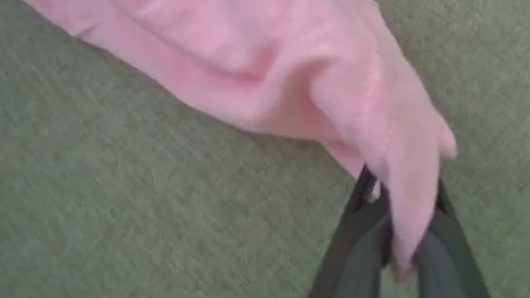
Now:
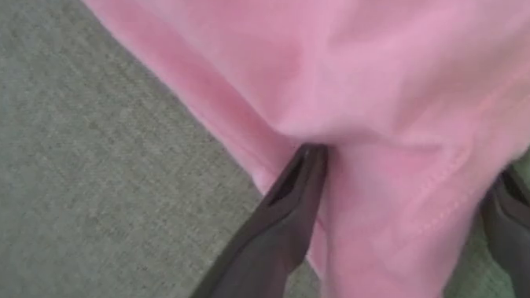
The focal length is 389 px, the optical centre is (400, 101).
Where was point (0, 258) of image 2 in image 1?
out of view
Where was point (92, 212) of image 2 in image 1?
out of view
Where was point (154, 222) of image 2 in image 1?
[26, 186]
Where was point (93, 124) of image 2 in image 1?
[2, 112]
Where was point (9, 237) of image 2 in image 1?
out of view
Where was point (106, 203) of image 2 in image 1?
out of view
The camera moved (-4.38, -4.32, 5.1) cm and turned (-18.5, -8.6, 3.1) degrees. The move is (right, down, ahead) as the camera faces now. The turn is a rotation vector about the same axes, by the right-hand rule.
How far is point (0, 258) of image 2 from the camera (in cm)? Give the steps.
Same point in image 1: out of view, so can't triangulate
Depth: about 11.9 cm
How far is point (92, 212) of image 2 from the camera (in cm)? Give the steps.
Same point in image 1: out of view, so can't triangulate
Depth: about 10.9 cm
